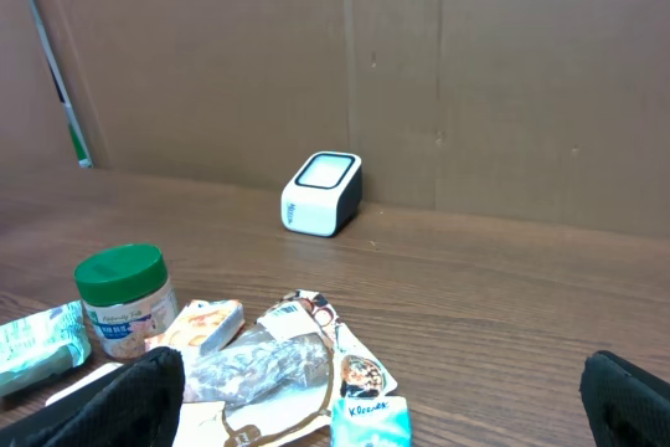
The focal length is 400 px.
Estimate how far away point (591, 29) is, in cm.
48.9
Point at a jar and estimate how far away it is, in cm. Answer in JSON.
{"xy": [120, 277], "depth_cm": 32.8}
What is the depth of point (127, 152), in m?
0.86
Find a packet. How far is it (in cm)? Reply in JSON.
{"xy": [44, 343], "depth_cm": 33.3}
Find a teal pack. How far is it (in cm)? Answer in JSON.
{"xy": [369, 420], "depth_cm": 26.6}
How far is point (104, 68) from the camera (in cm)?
78.9
